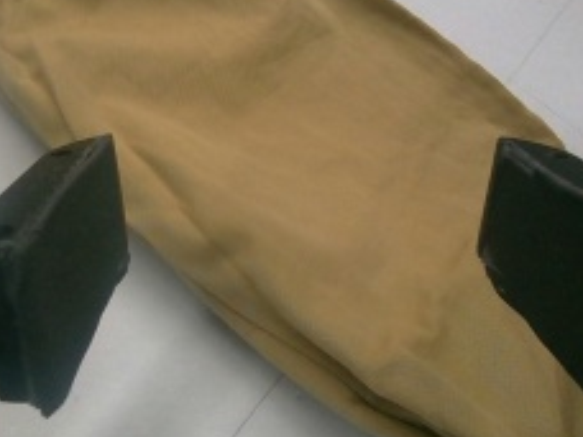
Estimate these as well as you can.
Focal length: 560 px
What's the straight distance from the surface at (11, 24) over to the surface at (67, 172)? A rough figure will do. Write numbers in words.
twelve centimetres

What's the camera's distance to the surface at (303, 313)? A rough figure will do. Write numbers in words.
sixteen centimetres

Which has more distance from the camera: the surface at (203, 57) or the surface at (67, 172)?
the surface at (203, 57)

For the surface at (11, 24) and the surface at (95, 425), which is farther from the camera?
the surface at (11, 24)

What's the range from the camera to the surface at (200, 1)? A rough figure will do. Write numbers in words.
twenty-one centimetres

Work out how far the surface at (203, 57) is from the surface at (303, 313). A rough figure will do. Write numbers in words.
ten centimetres

